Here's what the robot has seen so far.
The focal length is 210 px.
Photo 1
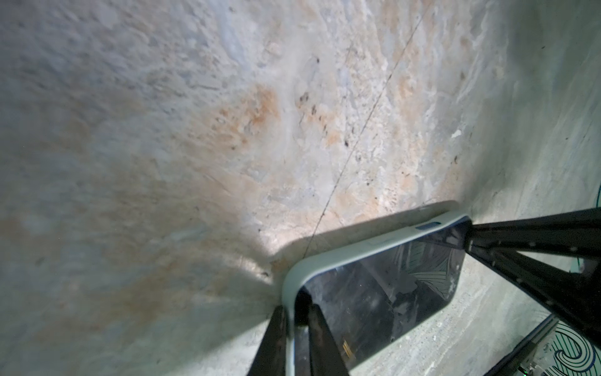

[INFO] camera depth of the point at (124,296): 70 mm
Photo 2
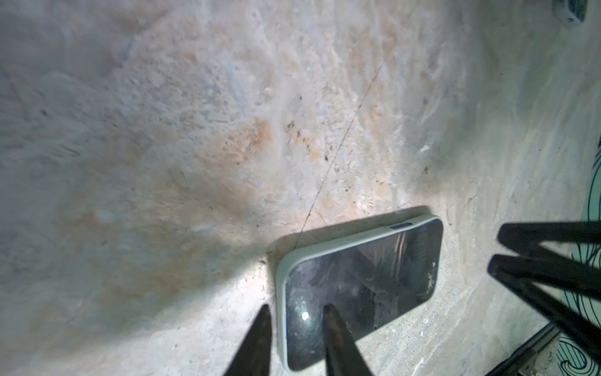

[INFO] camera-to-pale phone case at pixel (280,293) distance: 117 mm
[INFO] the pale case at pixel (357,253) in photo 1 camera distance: 103 mm
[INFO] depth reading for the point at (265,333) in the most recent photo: 77 mm
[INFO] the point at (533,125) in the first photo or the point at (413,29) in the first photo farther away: the point at (533,125) in the first photo
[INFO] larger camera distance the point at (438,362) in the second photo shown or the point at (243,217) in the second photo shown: the point at (438,362) in the second photo shown
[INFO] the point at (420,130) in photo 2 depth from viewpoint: 163 mm
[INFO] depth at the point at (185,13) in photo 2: 86 mm
